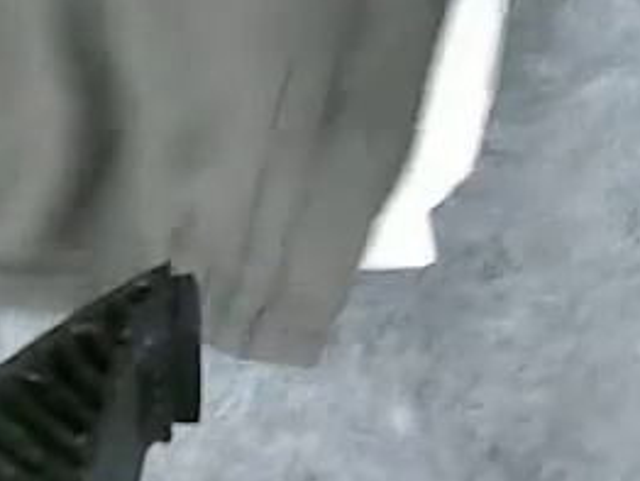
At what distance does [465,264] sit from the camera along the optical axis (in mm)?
243

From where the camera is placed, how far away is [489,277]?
244 millimetres

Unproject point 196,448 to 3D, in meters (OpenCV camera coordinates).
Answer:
(-0.027, 0.045, 0.247)

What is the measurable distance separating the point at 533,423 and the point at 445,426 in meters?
0.020

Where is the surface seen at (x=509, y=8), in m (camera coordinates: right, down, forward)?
(0.039, -0.048, 0.228)

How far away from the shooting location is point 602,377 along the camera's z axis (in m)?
0.256

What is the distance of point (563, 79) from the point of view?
0.766 ft

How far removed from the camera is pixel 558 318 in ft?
0.819

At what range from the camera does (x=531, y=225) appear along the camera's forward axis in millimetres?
242

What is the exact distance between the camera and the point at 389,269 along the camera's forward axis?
24.1 centimetres

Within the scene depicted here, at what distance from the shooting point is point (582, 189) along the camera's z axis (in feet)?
0.792

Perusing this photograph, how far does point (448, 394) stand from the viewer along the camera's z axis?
0.252 meters

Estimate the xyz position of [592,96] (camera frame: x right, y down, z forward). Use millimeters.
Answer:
(58, -31, 235)
